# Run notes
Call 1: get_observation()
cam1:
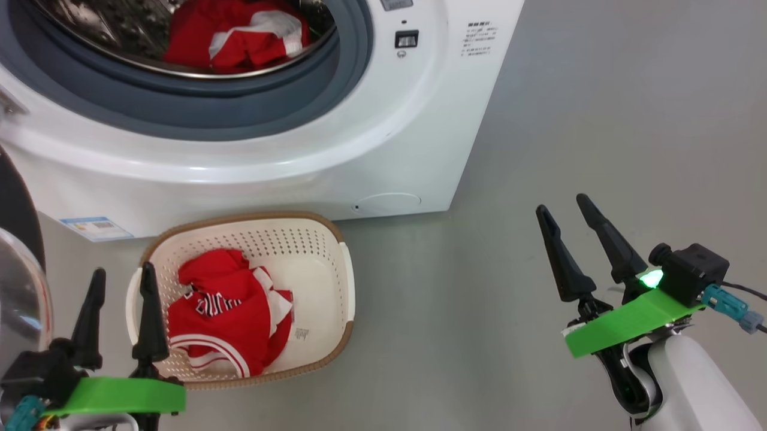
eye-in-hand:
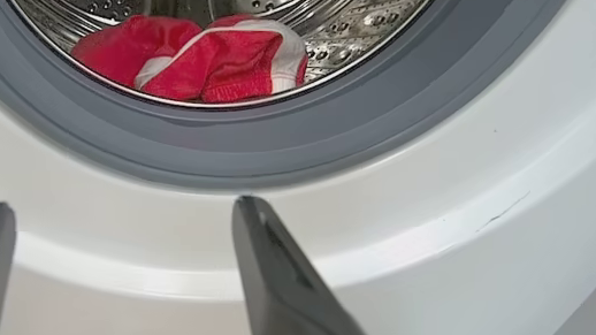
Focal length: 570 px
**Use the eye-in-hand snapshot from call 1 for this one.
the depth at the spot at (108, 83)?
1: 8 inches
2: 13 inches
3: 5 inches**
2

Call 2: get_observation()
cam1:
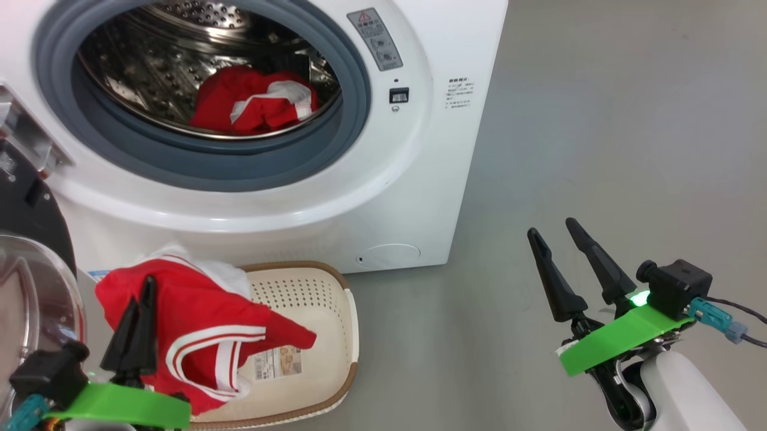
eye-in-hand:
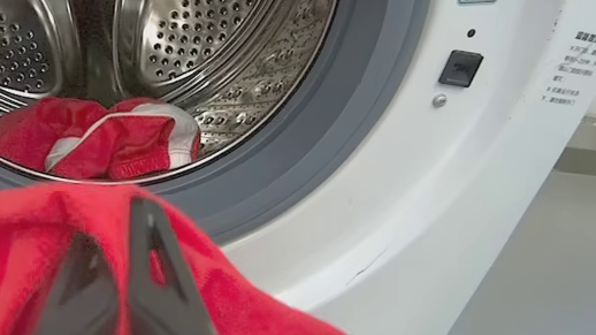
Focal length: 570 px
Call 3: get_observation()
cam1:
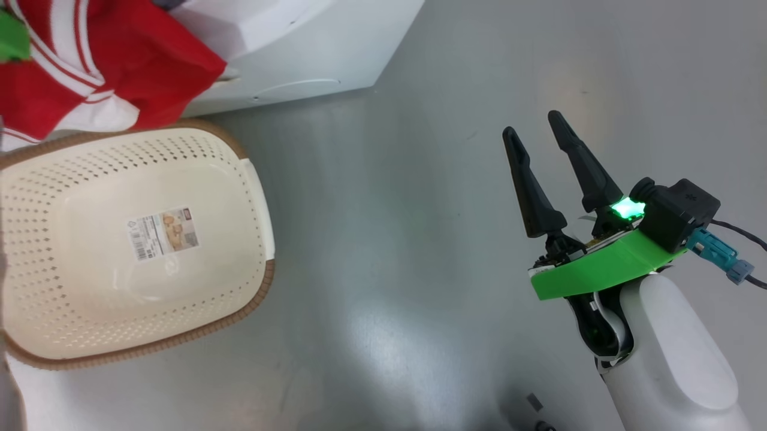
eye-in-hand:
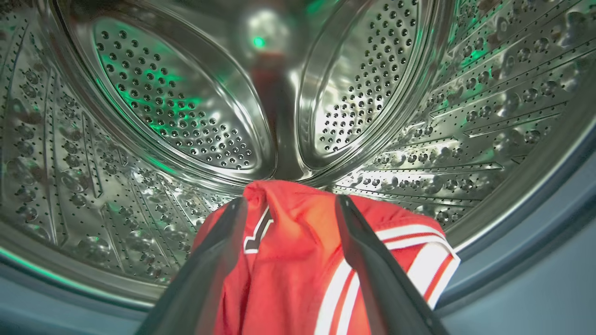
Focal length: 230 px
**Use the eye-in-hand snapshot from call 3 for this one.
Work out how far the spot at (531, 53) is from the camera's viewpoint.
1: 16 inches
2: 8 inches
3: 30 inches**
2

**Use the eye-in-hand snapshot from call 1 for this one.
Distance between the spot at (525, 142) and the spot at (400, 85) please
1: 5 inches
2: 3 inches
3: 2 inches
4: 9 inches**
2

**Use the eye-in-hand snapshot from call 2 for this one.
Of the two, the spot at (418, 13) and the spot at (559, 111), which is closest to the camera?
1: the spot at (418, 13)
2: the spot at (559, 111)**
1

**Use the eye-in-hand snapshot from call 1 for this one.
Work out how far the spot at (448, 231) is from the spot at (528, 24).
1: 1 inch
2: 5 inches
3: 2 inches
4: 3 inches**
2

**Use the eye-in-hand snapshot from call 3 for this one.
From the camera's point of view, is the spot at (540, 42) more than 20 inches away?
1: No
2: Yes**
1

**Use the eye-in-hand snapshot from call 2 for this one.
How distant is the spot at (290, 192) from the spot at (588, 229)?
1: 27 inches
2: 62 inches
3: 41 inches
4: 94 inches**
3

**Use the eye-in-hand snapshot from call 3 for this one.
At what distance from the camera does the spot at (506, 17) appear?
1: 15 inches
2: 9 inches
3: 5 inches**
2

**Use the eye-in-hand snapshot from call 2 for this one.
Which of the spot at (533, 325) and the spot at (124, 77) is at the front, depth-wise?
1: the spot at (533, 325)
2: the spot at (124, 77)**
2

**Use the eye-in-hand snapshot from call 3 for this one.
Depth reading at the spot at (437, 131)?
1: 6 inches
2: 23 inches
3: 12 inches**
3

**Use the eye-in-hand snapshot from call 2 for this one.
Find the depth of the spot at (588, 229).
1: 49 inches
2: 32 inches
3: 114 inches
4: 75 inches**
1

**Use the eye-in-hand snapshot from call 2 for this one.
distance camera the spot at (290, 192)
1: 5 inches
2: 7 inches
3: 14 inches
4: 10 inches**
3

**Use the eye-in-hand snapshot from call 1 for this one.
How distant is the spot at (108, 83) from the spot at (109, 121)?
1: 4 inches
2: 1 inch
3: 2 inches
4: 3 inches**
3

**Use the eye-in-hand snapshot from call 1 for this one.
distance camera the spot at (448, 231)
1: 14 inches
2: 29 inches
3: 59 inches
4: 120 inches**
1

